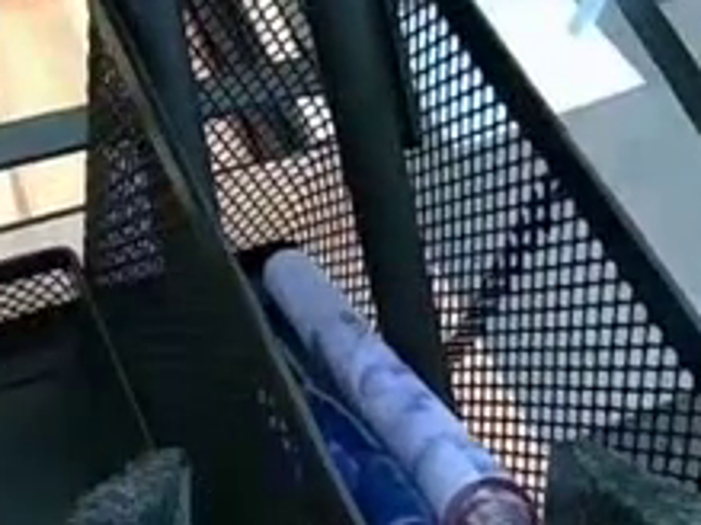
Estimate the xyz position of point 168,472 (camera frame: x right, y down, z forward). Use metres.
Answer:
(-0.018, 0.020, 0.097)

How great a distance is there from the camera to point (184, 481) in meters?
0.097

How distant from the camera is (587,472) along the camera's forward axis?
97 millimetres

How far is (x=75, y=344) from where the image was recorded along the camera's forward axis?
216 mm

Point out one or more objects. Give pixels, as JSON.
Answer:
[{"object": "organizer", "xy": [500, 334]}]

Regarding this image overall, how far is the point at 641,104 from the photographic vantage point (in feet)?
5.140

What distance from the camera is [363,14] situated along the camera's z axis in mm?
156

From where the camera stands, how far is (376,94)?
6.27 inches

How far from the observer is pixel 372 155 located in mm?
161

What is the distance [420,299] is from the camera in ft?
0.542
